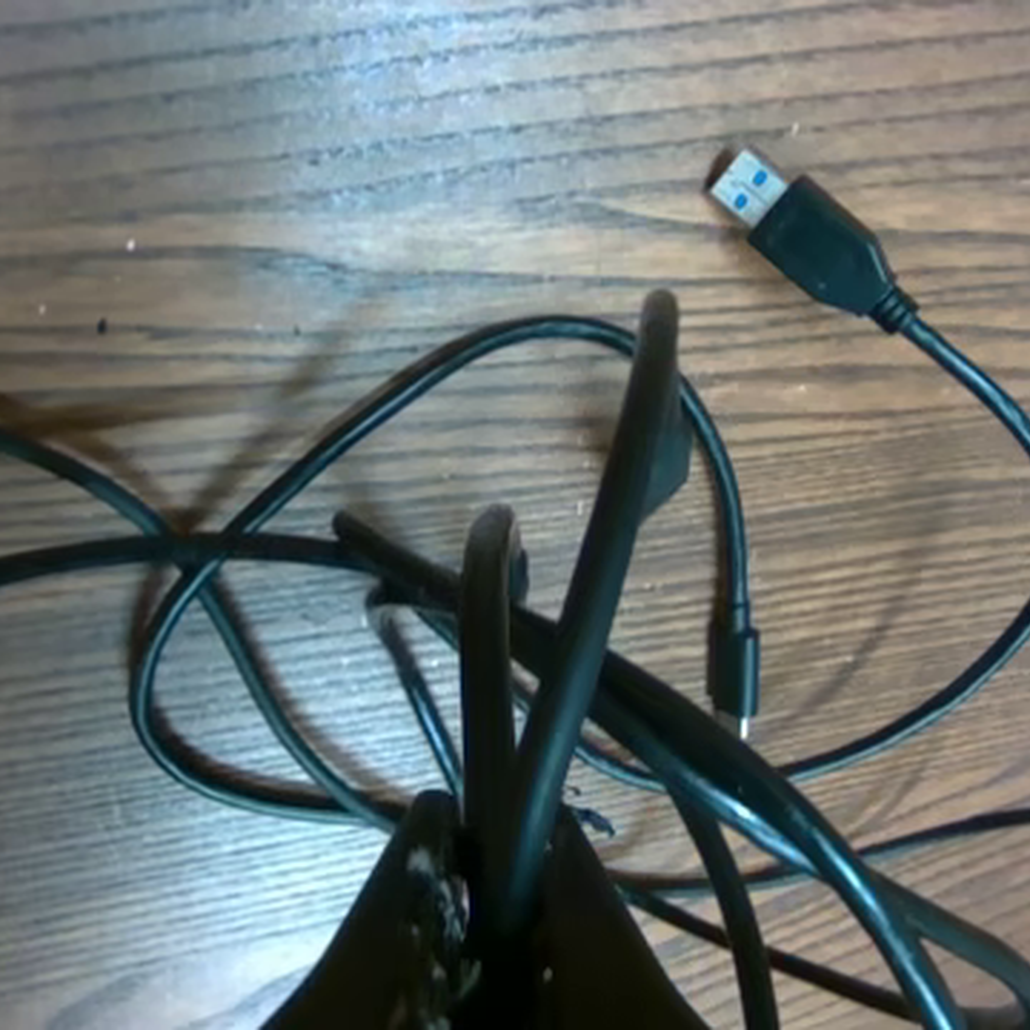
What's the end-to-end length of the small connector at (811, 238)?
1) 5.5 centimetres
2) 11.8 centimetres
Answer: 1
gripper aperture needed for the small connector at (811, 238)?
Answer: 1.7 centimetres
Depth estimate for the small connector at (811, 238), please.
1) 42.4 centimetres
2) 19.4 centimetres
3) 8.9 centimetres
Answer: 2
